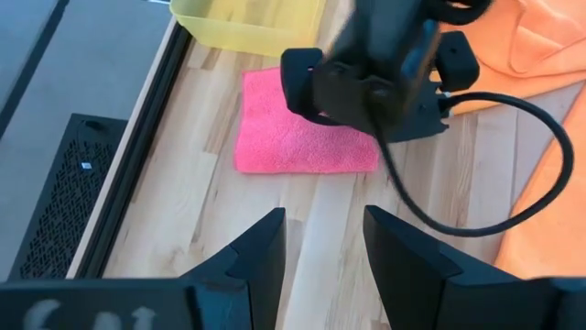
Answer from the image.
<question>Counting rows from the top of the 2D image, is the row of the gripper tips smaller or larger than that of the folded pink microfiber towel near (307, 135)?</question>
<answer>larger</answer>
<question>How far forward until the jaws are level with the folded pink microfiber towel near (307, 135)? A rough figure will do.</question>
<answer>around 11 inches</answer>
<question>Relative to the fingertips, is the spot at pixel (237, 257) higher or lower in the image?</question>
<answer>lower</answer>
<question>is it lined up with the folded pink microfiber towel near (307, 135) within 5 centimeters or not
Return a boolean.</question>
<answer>true</answer>
